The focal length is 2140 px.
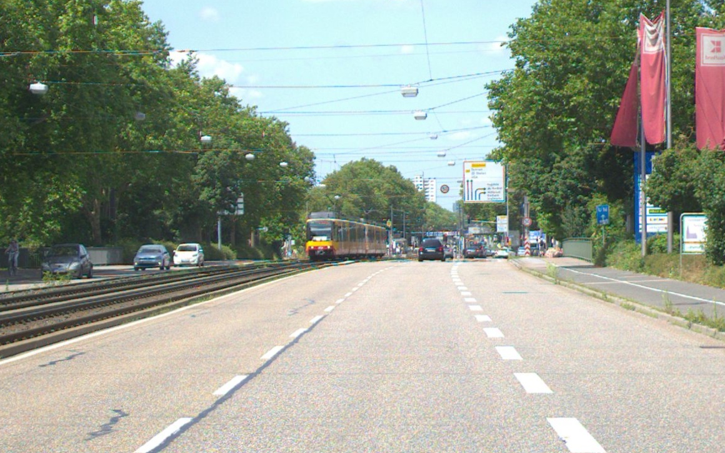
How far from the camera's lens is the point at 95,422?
16.8m

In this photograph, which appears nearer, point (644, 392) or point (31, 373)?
point (644, 392)

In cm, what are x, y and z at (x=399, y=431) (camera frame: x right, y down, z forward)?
(28, 153, 1609)

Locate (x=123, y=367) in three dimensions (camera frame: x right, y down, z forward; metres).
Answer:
(-2.61, 1.54, 23.54)

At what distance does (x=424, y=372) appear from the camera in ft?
73.9

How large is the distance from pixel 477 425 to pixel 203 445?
248cm

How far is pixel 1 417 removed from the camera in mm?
17172

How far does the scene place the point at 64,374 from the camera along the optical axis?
73.2 feet

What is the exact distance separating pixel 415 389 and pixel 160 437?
198 inches

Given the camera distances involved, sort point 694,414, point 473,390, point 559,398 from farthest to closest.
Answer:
point 473,390, point 559,398, point 694,414

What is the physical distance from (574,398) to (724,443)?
379cm

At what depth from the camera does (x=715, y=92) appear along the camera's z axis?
78.0m

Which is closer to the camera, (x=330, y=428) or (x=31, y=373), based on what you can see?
(x=330, y=428)

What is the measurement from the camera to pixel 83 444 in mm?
15062

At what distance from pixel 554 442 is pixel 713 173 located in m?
53.1

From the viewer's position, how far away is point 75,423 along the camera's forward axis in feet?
54.7

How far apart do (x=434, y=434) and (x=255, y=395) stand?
4078 millimetres

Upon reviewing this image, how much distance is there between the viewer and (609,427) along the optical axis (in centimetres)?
1640

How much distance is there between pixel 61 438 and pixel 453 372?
7.67m

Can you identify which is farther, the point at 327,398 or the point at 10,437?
the point at 327,398

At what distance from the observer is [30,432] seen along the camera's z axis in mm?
16026

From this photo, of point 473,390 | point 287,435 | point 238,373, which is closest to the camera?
point 287,435

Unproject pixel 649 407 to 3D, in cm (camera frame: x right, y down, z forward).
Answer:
(244, 153, 1810)
